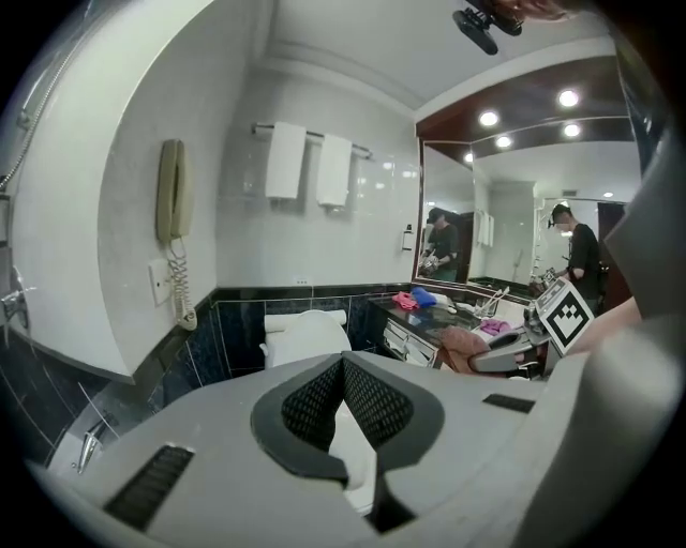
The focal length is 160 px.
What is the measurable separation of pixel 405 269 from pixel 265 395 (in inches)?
43.76

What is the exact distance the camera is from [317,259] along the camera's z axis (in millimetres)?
804

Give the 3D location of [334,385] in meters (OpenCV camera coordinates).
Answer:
(-0.004, 0.072, 0.090)

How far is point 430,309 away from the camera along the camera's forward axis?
84.0 centimetres

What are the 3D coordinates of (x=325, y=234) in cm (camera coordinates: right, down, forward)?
(-7.7, -18.8, 79.5)

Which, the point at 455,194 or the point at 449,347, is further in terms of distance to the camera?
the point at 455,194

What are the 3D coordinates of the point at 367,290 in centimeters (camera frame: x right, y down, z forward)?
(15.8, 11.0, 95.8)

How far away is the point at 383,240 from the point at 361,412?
0.938 meters

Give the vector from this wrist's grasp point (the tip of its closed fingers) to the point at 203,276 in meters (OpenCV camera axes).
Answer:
(-0.516, -0.037, 0.384)

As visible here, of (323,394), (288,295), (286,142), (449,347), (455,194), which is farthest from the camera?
(455,194)

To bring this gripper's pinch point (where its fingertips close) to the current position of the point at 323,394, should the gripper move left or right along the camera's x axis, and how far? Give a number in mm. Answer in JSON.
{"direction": "left", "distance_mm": 18}

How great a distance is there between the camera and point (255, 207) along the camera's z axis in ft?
2.105

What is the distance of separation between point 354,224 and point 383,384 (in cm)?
84.2

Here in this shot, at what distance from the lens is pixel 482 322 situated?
2.025 feet

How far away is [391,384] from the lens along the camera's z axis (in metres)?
0.065

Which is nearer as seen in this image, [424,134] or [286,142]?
[286,142]

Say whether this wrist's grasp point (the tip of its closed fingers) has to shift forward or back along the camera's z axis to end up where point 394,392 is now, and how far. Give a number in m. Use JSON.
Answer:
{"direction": "back", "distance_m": 0.049}

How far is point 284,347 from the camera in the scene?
0.585 m

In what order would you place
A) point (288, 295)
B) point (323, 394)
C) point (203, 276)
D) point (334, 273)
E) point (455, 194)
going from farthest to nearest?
1. point (455, 194)
2. point (334, 273)
3. point (288, 295)
4. point (203, 276)
5. point (323, 394)

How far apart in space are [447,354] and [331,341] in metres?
0.519

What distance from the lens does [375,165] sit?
0.833 meters

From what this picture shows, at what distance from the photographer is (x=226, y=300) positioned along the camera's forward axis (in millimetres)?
658

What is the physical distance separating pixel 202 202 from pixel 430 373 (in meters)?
0.707

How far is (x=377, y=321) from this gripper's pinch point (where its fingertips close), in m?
0.843

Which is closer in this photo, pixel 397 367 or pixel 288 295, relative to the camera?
pixel 397 367

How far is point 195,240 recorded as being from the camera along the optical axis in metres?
0.420

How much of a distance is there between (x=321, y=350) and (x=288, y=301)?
11.45 inches
